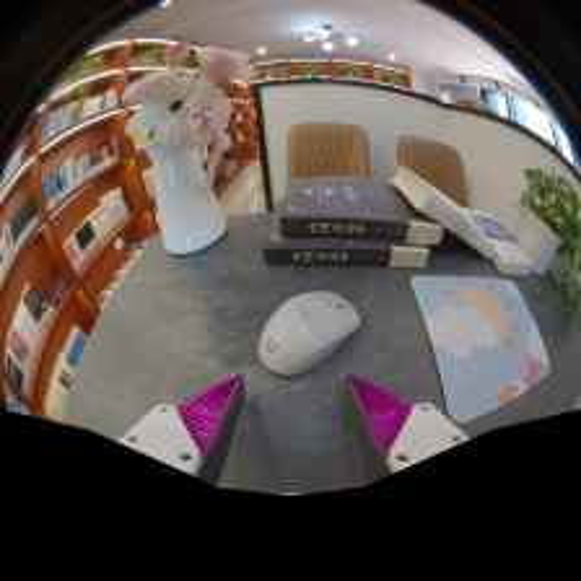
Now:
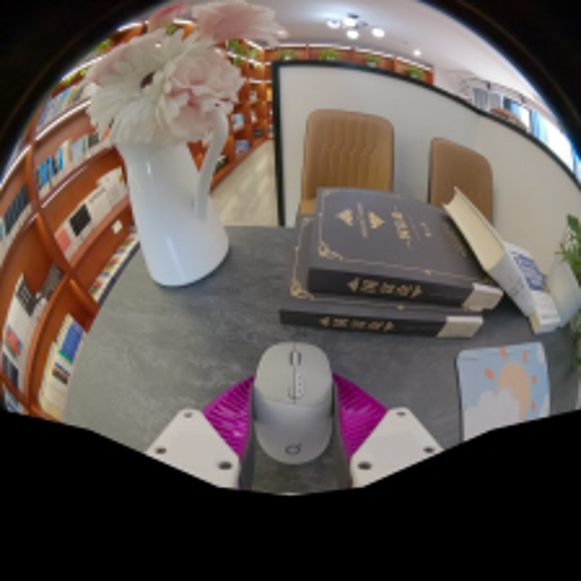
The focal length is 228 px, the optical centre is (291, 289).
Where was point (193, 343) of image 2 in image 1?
[201, 284]
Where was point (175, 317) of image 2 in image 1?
[187, 271]
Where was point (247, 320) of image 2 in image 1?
[241, 265]
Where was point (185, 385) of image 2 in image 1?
[194, 309]
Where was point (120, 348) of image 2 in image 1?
[140, 298]
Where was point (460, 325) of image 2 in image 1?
[406, 254]
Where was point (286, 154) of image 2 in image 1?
[272, 167]
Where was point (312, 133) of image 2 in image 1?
[293, 146]
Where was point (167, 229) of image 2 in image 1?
[183, 208]
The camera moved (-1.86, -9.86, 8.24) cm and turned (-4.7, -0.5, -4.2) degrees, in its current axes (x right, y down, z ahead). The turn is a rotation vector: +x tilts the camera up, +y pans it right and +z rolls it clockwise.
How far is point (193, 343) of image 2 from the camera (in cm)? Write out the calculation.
In image 1: (201, 284)
Lens distortion: too large to triangulate
Depth: about 21.9 cm
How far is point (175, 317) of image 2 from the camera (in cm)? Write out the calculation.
In image 1: (187, 271)
Lens distortion: too large to triangulate
Depth: about 24.1 cm
